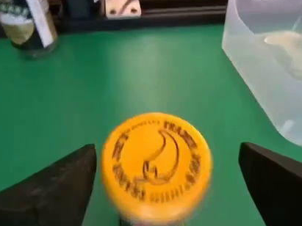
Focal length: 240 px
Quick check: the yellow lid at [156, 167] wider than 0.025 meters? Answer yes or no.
yes
